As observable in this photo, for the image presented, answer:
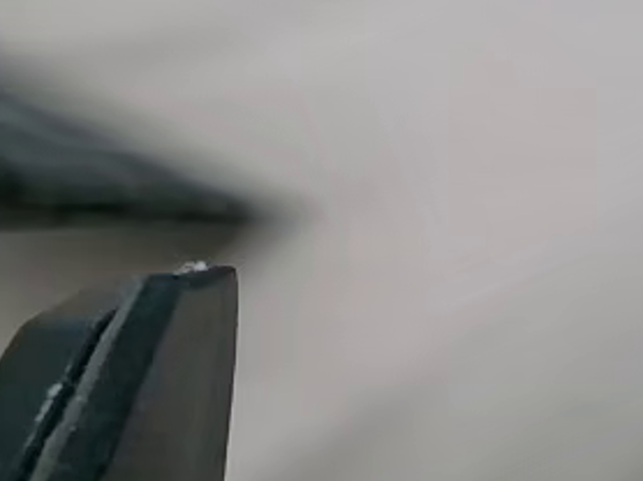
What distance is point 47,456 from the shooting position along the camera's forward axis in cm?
6.5

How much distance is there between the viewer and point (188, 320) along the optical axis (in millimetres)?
83

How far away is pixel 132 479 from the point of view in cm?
6.9

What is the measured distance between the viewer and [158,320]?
0.077 metres
